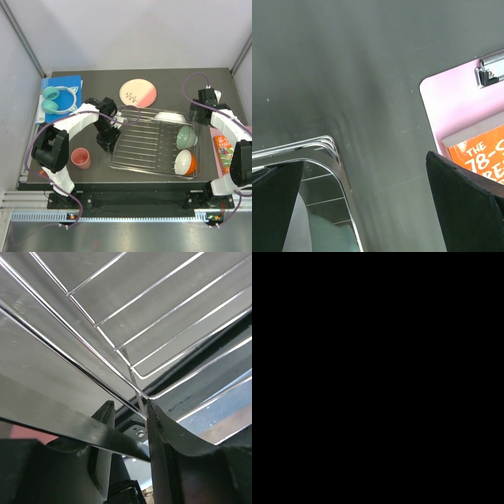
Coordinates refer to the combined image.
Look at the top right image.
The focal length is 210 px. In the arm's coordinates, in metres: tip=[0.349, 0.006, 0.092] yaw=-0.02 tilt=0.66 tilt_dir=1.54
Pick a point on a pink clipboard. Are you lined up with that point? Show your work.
Pink clipboard: pixel (453, 105)
Spot straight below the gripper: (364, 131)
Gap right in the picture ≈ 0.095 m
Gap up in the picture ≈ 0.030 m
Picture right, in the arm's axes = (cos(yaw), sin(yaw)) = (cos(-0.02), sin(-0.02)) = (1.000, -0.020)
Picture up, in the arm's axes = (-sin(yaw), cos(yaw)) = (0.020, 1.000)
Move = gap right × picture right + gap up × picture up = 0.095 × (1.000, -0.020) + 0.030 × (0.020, 1.000) = (0.096, 0.028) m
New position = tip + move = (0.349, 0.006) + (0.096, 0.028) = (0.445, 0.034) m
Length of the move = √(0.096² + 0.028²) = 0.100 m
Lined up (within 0.02 m)? 0.100 ≥ 0.02, so no
